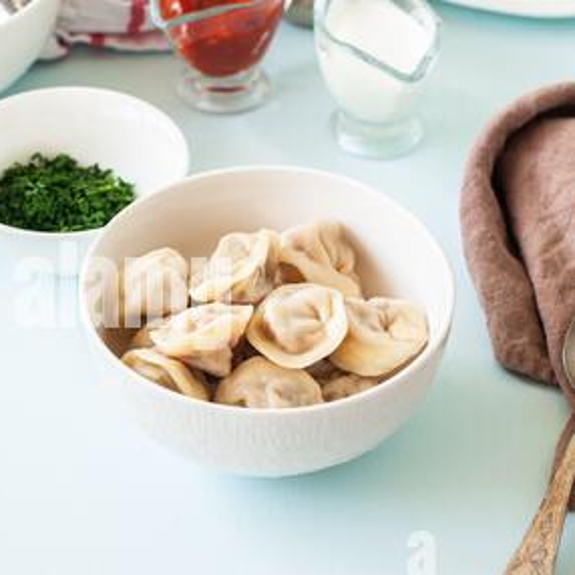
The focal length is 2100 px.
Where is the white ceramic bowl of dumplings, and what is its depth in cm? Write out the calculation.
Position in the image: (250, 212)
Edges: (85, 328), (451, 304)
Size in pixels = √((451 − 85)² + (328 − 304)²) = 367 px
True size ≈ 15.0 cm
Depth = focal length × true size / size in pixels = 2100 × 15.0 / 367 = 85.8 cm
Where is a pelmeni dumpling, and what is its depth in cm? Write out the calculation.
Position in the image: (268, 387)
Edges: (220, 385), (320, 391)
Size in pixels = √((320 − 220)² + (391 − 385)²) = 100 px
True size ≈ 3.9 cm
Depth = focal length × true size / size in pixels = 2100 × 3.9 / 100 = 81.9 cm
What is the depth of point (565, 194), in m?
0.897
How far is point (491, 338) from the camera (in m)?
0.886
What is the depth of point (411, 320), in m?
0.839
